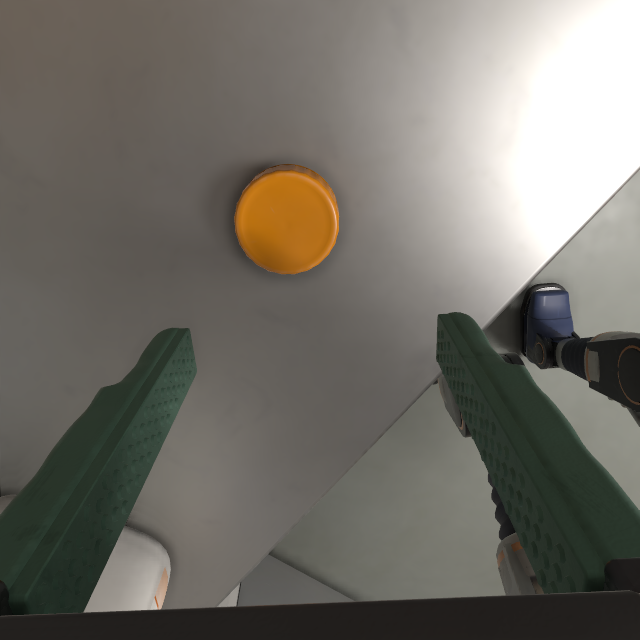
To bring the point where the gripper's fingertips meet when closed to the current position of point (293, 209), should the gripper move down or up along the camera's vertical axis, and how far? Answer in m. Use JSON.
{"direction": "up", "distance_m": 0.056}

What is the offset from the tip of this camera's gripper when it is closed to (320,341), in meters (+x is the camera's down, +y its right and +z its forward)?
(0.004, 0.002, 0.100)

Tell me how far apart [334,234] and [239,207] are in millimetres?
43

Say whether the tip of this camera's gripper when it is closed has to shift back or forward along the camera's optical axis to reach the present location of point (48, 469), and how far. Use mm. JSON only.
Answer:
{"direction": "back", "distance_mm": 67}

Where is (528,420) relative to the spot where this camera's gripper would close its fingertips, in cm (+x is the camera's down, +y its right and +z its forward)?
(1.3, 4.5, -6.3)

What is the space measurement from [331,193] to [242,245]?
4.7 centimetres

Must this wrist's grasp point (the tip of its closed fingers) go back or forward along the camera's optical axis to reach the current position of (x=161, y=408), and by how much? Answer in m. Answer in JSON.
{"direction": "back", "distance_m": 0.035}

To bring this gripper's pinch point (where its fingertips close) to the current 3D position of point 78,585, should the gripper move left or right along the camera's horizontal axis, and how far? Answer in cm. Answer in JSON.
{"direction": "left", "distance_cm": 4.0}

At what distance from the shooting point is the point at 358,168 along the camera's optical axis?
233mm

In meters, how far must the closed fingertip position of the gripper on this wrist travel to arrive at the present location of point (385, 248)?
0.097

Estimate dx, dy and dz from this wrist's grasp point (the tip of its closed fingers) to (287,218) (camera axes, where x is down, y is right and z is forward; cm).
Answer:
(-5.2, -1.2, 5.2)

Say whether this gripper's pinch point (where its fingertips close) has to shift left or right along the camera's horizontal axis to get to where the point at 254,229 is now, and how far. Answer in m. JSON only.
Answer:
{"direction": "left", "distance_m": 0.027}

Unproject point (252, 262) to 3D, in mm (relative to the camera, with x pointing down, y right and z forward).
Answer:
(-29, -34, 251)

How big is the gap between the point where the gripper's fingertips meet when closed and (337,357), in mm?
105

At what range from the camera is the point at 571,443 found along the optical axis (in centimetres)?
9.8

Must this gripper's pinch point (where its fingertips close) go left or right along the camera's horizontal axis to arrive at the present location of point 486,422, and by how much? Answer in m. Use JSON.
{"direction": "right", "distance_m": 0.040}

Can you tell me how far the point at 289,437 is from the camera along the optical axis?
0.292 meters

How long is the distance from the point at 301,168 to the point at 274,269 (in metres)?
0.047

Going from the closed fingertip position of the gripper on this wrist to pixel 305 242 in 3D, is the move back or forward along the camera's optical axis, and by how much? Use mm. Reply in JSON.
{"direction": "forward", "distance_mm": 57}

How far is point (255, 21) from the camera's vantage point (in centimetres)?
21.0
